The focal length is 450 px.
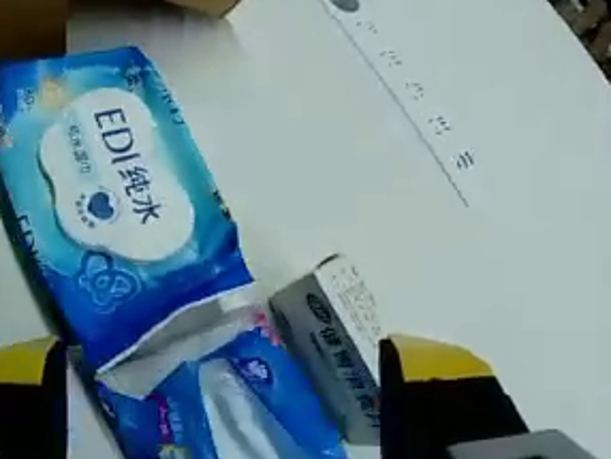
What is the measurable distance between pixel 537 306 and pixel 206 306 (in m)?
0.321

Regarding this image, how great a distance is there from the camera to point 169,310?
0.215m

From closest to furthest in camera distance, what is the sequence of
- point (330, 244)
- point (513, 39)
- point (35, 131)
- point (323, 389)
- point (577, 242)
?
point (35, 131)
point (323, 389)
point (330, 244)
point (577, 242)
point (513, 39)

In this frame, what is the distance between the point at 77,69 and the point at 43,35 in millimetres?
46

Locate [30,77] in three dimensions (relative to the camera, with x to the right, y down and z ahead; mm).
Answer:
(-162, -87, 221)

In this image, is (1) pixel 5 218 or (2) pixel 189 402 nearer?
(2) pixel 189 402

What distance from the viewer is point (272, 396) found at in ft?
0.675

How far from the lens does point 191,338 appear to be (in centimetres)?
21.1

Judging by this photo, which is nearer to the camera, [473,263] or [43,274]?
[43,274]

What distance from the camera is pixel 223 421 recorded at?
0.631 feet

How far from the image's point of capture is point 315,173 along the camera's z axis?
33.5cm

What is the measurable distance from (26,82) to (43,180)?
0.216 ft

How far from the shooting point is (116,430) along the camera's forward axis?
0.202m

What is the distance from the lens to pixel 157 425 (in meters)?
0.190

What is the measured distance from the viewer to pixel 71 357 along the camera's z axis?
22.2 centimetres

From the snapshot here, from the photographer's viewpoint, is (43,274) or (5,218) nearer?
(43,274)

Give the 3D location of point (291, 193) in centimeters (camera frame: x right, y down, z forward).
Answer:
(-1.0, -2.6, 32.1)

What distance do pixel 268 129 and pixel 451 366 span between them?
0.862 ft

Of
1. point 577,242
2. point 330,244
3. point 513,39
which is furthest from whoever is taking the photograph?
point 513,39

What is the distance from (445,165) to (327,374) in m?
0.230

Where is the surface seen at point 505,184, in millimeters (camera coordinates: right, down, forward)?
(206, -37, 428)

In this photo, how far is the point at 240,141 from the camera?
12.52 inches

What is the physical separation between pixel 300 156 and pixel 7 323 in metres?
0.232
